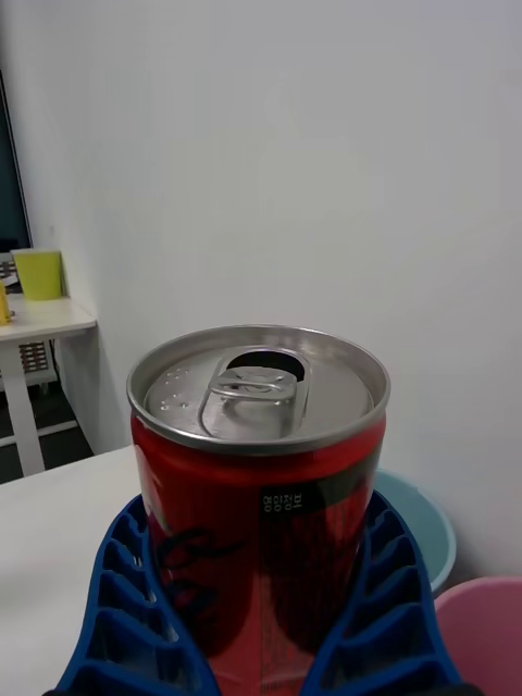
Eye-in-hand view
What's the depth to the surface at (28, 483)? 77cm.
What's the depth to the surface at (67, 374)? 256cm.
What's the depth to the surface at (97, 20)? 89cm.
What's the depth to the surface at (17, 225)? 316cm.
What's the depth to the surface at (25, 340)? 143cm.
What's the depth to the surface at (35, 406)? 301cm.
